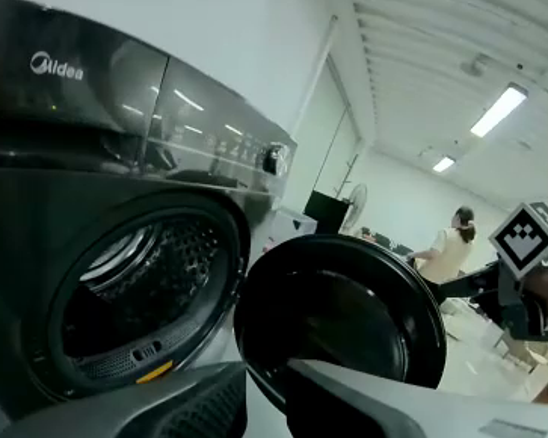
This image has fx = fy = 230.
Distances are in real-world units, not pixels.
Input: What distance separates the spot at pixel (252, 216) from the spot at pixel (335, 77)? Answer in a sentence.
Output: The spot at pixel (252, 216) and the spot at pixel (335, 77) are 3.06 metres apart.
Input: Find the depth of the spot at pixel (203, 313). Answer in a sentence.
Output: The spot at pixel (203, 313) lies at roughly 0.51 metres from the camera.
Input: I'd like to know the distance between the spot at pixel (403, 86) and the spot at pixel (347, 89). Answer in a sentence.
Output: The segment joining the spot at pixel (403, 86) and the spot at pixel (347, 89) has a length of 0.80 metres.
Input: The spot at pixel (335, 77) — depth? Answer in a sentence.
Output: The camera sees the spot at pixel (335, 77) at a depth of 2.75 metres.
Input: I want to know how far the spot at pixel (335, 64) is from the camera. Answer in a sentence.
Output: The distance from the camera to the spot at pixel (335, 64) is 2.56 metres.
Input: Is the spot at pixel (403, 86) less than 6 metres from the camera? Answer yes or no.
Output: Yes
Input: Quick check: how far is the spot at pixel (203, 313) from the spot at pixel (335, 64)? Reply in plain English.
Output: Straight-line distance, the spot at pixel (203, 313) to the spot at pixel (335, 64): 3.11 metres.
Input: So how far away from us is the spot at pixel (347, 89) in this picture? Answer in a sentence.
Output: The image puts the spot at pixel (347, 89) at a depth of 3.19 metres.
